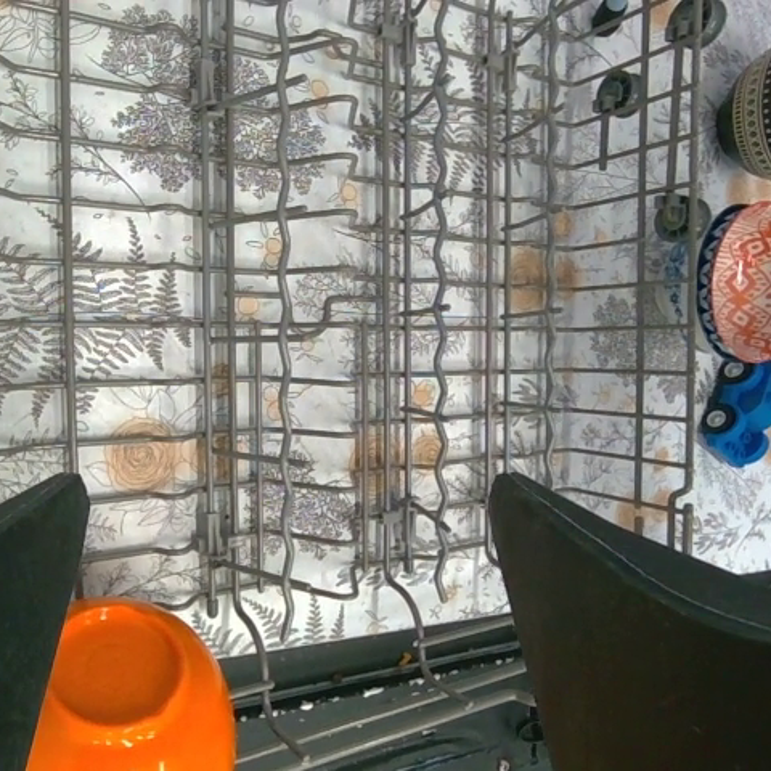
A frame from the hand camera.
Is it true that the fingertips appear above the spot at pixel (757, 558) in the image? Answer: yes
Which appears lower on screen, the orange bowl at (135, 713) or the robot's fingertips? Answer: the orange bowl at (135, 713)
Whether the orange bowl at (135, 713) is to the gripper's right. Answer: no
